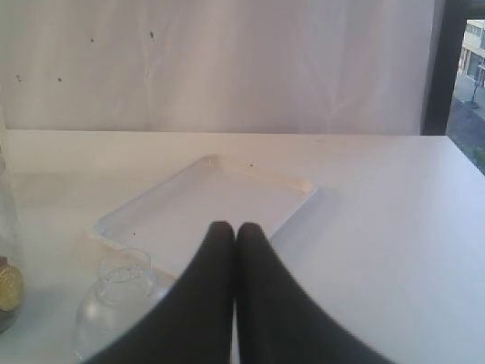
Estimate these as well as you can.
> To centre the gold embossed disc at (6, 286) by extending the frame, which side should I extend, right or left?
left
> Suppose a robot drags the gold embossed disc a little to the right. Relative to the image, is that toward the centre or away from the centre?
toward the centre
